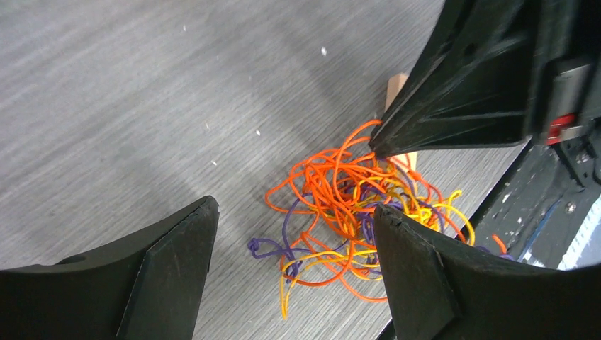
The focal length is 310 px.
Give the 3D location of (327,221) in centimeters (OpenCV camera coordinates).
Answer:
(1.8, 3.4, 20.3)

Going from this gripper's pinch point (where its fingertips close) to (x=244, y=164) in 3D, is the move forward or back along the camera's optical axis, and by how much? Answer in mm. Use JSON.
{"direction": "forward", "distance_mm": 48}

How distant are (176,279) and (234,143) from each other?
10.9cm

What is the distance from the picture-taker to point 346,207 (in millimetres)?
193

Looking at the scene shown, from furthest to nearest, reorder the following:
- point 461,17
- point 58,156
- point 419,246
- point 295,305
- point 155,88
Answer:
point 295,305 > point 155,88 > point 58,156 > point 461,17 > point 419,246

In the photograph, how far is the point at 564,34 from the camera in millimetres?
113

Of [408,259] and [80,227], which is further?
[80,227]

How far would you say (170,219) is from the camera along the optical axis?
0.365 ft

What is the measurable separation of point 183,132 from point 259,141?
0.156 feet

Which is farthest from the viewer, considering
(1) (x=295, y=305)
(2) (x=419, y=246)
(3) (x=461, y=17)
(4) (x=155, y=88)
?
(1) (x=295, y=305)

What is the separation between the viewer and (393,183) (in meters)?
0.21

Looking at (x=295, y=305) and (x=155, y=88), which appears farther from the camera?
(x=295, y=305)

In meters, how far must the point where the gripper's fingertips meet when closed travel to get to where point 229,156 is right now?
0.07

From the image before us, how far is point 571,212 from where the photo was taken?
32.0 centimetres

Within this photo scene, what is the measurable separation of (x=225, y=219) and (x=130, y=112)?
8.3 centimetres

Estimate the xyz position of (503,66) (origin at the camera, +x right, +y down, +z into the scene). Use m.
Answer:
(0.091, -0.047, 0.136)

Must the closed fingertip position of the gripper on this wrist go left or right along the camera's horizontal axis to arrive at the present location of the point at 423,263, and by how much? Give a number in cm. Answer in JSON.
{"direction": "right", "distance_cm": 3.9}

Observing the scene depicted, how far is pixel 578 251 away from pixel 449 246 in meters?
0.35

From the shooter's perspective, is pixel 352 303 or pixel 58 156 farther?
pixel 352 303

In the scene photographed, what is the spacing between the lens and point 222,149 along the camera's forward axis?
0.632 feet

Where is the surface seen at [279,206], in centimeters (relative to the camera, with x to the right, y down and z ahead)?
(-1.4, 2.4, 20.4)

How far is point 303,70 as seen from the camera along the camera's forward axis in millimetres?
217

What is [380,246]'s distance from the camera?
131 mm

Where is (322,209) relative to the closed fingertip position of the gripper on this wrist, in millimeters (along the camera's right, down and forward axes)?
(17, 7, 50)

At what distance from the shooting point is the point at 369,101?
0.778 feet

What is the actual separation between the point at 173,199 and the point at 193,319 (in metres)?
0.08

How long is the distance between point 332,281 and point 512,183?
0.21 m
